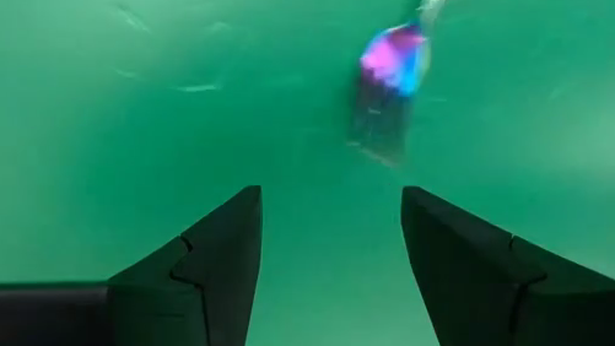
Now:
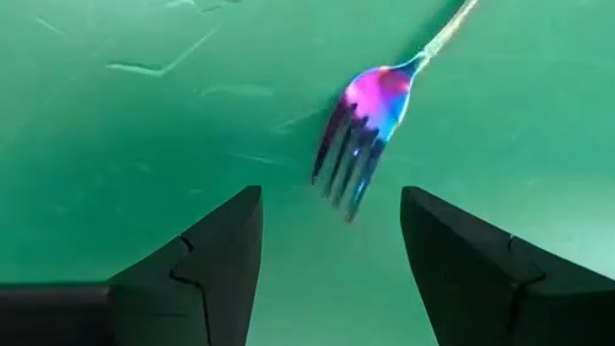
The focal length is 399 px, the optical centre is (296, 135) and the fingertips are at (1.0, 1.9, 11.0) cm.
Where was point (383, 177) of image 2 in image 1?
[419, 119]
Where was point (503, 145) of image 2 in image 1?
[529, 64]
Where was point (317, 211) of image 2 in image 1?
[355, 166]
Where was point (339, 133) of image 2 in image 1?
[363, 98]
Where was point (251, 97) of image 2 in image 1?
[286, 85]
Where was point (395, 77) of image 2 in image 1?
[405, 33]
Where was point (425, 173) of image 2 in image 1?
[458, 108]
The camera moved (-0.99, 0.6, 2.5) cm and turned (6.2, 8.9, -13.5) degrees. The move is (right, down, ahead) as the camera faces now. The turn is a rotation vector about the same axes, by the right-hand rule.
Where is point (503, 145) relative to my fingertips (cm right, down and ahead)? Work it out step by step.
Same point in image 1: (529, 64)
Lens distortion: small
Without the rotation = (529, 64) rotated by (-6.2, -8.9, 13.5) degrees = (456, 156)
Disparity in x = 456 − 503 = -47 px
Pixels from centre = 456 − 296 = 160 px
Depth = (focal length × move right − pixels from centre × move ahead) / disparity = (399 × (-0.99) − 160 × 2.5) / (-47) = (-395.01 − 400) / (-47) = -795.01 / (-47) = 16.9 cm
Right of the camera = (x − centre x) × depth / focal length = (503 − 296) × 16.9 / 399 = 8.8 cm
Down from the camera = (y − centre y) × depth / focal length = (145 − 135) × 16.9 / 399 = 0.4 cm
From the fingertips = (right, down, depth) − fingertips = (8.8, 0.4, 16.9) − (1.0, 1.9, 11.0) = (7.8, -1.5, 5.9) cm
Would the fingertips close on that exact spot? no
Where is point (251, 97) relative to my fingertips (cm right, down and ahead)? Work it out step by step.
Same point in image 1: (286, 85)
Lens distortion: small
Without the rotation = (286, 85) rotated by (-6.2, -8.9, 13.5) degrees = (231, 119)
Disparity in y = 119 − 97 = 22 px
Pixels from centre = 119 − 135 = -16 px
Depth = (focal length × move down − pixels from centre × move ahead) / disparity = (399 × 0.6 − (-16) × 2.5) / 22 = (239.4 − (-40)) / 22 = 279.4 / 22 = 12.7 cm
Right of the camera = (x − centre x) × depth / focal length = (251 − 296) × 12.7 / 399 = -1.4 cm
Down from the camera = (y − centre y) × depth / focal length = (97 − 135) × 12.7 / 399 = -1.2 cm
From the fingertips = (right, down, depth) − fingertips = (-1.4, -1.2, 12.7) − (1.0, 1.9, 11.0) = (-2.4, -3.1, 1.7) cm
Would the fingertips close on that exact spot? no
